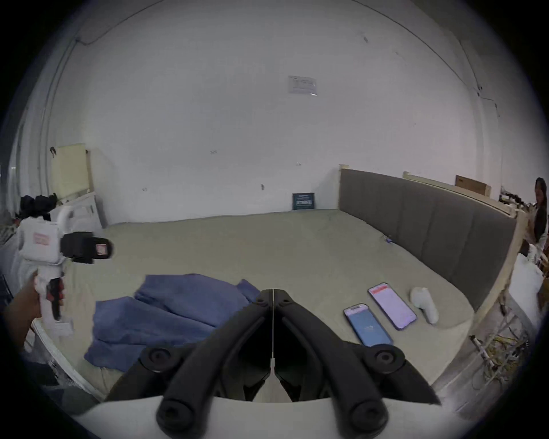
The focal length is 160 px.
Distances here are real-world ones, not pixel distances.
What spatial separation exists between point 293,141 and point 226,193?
61.8 cm

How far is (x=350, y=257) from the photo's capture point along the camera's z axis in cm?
56.1

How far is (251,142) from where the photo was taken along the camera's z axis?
1047 mm

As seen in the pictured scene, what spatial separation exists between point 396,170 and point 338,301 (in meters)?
1.502

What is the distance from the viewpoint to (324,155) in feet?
3.746

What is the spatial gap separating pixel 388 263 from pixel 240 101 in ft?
4.157

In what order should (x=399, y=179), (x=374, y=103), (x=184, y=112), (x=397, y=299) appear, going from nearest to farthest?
(x=397, y=299), (x=399, y=179), (x=184, y=112), (x=374, y=103)

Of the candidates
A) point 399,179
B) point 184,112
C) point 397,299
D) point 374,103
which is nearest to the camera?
point 397,299

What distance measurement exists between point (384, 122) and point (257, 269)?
1.587 meters

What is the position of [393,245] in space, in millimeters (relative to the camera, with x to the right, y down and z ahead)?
(500, 110, 562)

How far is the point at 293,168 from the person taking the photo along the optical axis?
1.148 meters

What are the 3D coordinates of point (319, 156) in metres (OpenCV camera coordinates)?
(0.338, -0.480, 1.142)

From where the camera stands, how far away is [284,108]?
988mm

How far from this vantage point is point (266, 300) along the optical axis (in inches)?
3.59

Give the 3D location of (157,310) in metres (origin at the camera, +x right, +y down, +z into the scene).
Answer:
(-0.327, 0.255, 0.331)

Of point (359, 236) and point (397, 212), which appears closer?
point (397, 212)

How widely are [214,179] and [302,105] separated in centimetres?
84.3

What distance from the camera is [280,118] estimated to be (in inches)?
39.89

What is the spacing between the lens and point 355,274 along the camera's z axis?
480mm

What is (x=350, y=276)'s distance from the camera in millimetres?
475

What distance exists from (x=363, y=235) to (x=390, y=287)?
0.332 m

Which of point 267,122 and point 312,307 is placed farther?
point 267,122

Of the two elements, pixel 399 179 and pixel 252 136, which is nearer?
pixel 399 179
